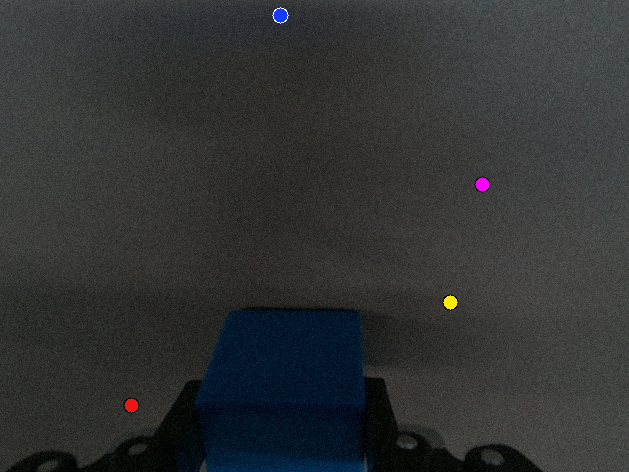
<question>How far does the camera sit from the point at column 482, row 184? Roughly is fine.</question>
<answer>6 inches.</answer>
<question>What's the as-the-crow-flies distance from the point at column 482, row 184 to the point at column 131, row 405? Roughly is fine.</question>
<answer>7 inches.</answer>
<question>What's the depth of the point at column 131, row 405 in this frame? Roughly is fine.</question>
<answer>8 inches.</answer>
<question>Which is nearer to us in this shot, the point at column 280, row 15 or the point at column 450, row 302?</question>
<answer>The point at column 280, row 15.</answer>
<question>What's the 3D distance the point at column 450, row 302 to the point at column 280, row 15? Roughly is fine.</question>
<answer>4 inches.</answer>
